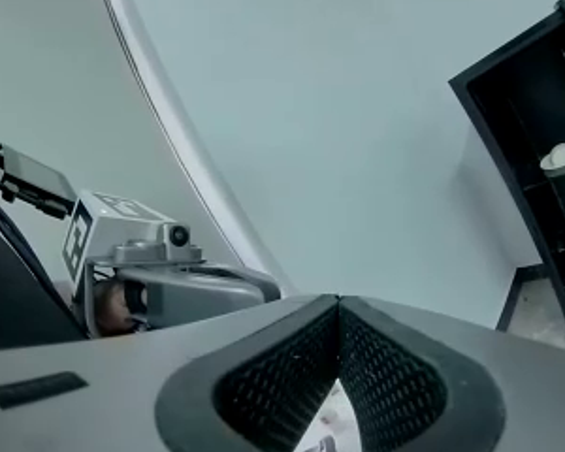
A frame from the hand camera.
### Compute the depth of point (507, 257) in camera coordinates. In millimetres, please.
1082 mm

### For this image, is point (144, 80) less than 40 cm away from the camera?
no

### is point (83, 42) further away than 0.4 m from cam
yes

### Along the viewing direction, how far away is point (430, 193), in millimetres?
971 mm

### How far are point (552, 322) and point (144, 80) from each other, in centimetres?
161.4 cm

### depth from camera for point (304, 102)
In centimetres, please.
83.9 cm

